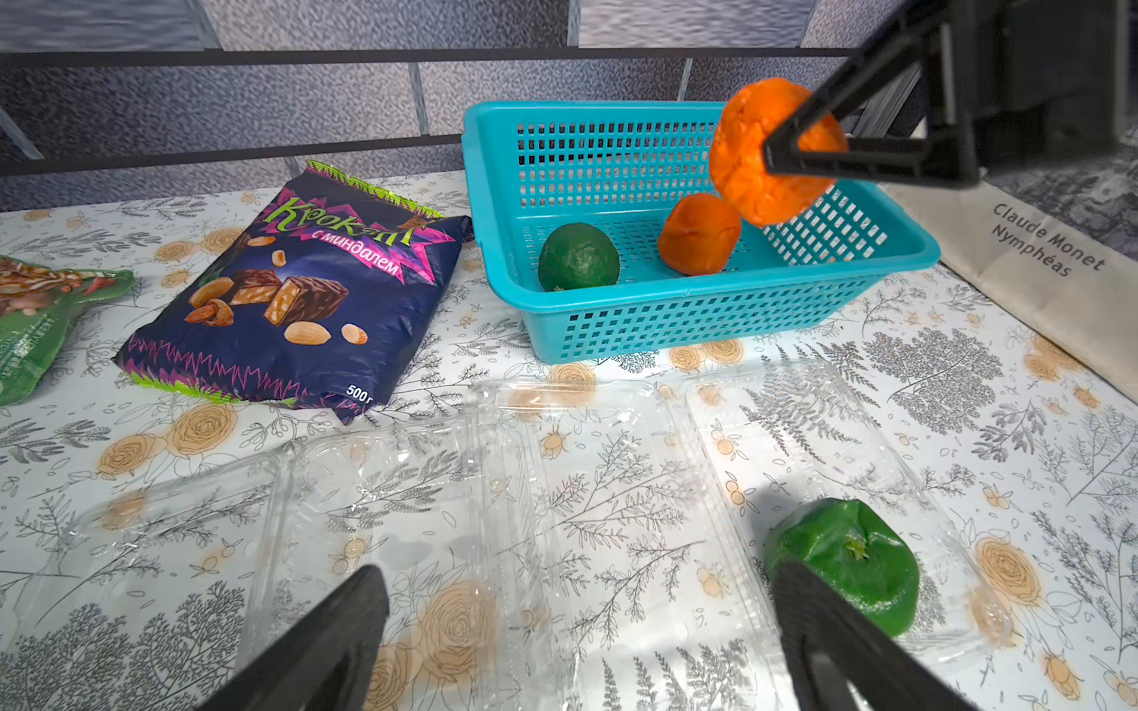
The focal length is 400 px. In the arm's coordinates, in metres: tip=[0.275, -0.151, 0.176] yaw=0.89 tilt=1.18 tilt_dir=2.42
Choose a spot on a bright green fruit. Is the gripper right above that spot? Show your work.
Bright green fruit: pixel (843, 566)
Where the gripper would land: (546, 658)
Offset right in the image ≈ 0.146 m
Offset up in the image ≈ 0.031 m
Image right, in the arm's axes = (cos(yaw), sin(yaw)) = (cos(0.89), sin(0.89)) = (0.629, 0.777)
Image up, in the arm's axes = (-sin(yaw), cos(yaw)) = (-0.777, 0.629)
Move = offset right × image right + offset up × image up = 0.146 × (0.629, 0.777) + 0.031 × (-0.777, 0.629) = (0.068, 0.133) m
New position = tip + move = (0.275, -0.151) + (0.068, 0.133) = (0.343, -0.018) m
Length of the move = √(0.068² + 0.133²) = 0.149 m
Lined up (within 0.02 m)? 0.149 ≥ 0.02, so no
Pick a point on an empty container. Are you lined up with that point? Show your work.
Empty container: pixel (393, 487)
Where the gripper would land: (546, 658)
Offset right in the image ≈ -0.105 m
Offset up in the image ≈ 0.085 m
Image right, in the arm's axes = (cos(yaw), sin(yaw)) = (cos(0.89), sin(0.89)) = (0.629, 0.777)
Image up, in the arm's axes = (-sin(yaw), cos(yaw)) = (-0.777, 0.629)
Move = offset right × image right + offset up × image up = -0.105 × (0.629, 0.777) + 0.085 × (-0.777, 0.629) = (-0.132, -0.028) m
New position = tip + move = (0.275, -0.151) + (-0.132, -0.028) = (0.143, -0.179) m
Length of the move = √((-0.132)² + (-0.028)²) = 0.135 m
Lined up (within 0.02 m)? 0.135 ≥ 0.02, so no
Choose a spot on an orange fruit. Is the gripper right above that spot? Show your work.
Orange fruit: pixel (739, 122)
Where the gripper would land: (546, 658)
Offset right in the image ≈ 0.077 m
Offset up in the image ≈ 0.182 m
Image right, in the arm's axes = (cos(yaw), sin(yaw)) = (cos(0.89), sin(0.89)) = (0.629, 0.777)
Image up, in the arm's axes = (-sin(yaw), cos(yaw)) = (-0.777, 0.629)
Move = offset right × image right + offset up × image up = 0.077 × (0.629, 0.777) + 0.182 × (-0.777, 0.629) = (-0.093, 0.174) m
New position = tip + move = (0.275, -0.151) + (-0.093, 0.174) = (0.182, 0.023) m
Length of the move = √((-0.093)² + 0.174²) = 0.197 m
Lined up (within 0.02 m)? 0.197 ≥ 0.02, so no
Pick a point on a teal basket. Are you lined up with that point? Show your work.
Teal basket: pixel (707, 320)
Where the gripper would land: (546, 658)
Offset right in the image ≈ 0.119 m
Offset up in the image ≈ 0.204 m
Image right, in the arm's axes = (cos(yaw), sin(yaw)) = (cos(0.89), sin(0.89)) = (0.629, 0.777)
Image up, in the arm's axes = (-sin(yaw), cos(yaw)) = (-0.777, 0.629)
Move = offset right × image right + offset up × image up = 0.119 × (0.629, 0.777) + 0.204 × (-0.777, 0.629) = (-0.084, 0.221) m
New position = tip + move = (0.275, -0.151) + (-0.084, 0.221) = (0.191, 0.070) m
Length of the move = √((-0.084)² + 0.221²) = 0.236 m
Lined up (within 0.02 m)? 0.236 ≥ 0.02, so no
